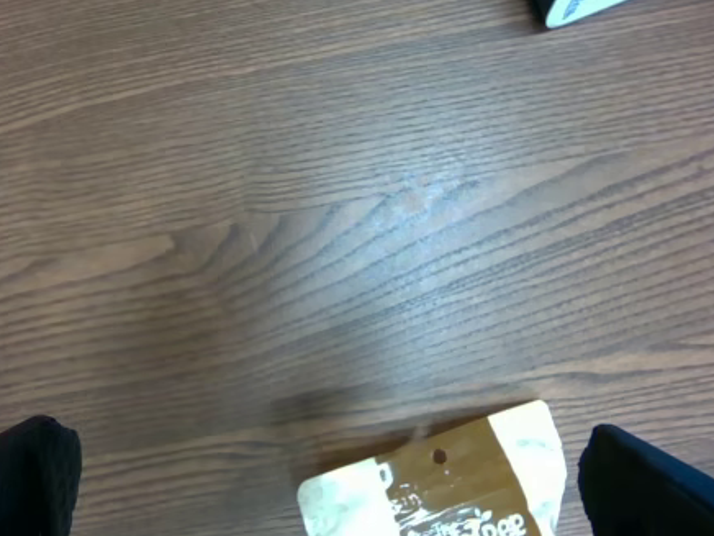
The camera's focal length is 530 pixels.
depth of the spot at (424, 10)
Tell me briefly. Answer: The depth is 32.7 cm.
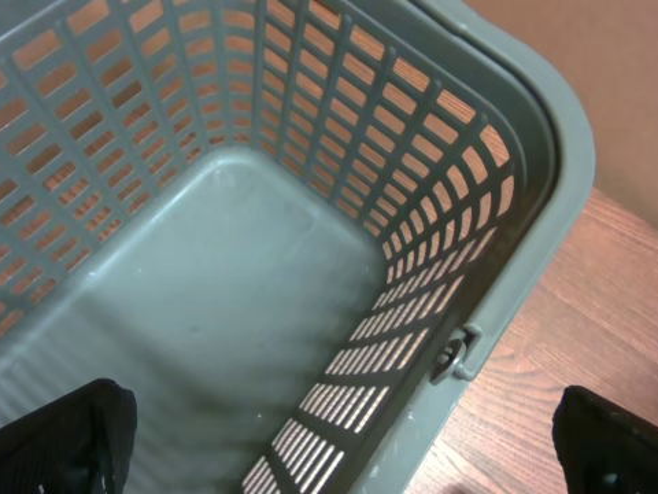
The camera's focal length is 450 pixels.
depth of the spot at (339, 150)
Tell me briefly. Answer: The depth is 41.9 cm.
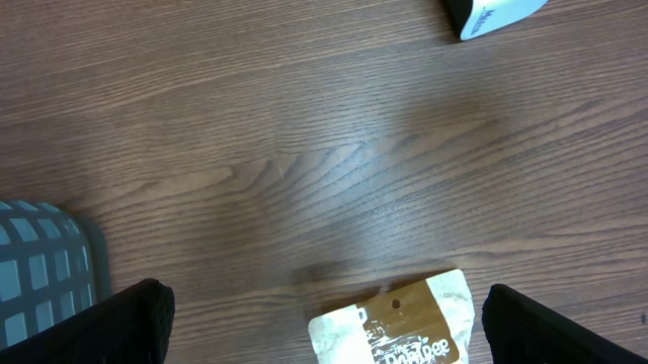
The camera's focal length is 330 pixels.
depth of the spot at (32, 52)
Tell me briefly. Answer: The depth is 32.5 cm.
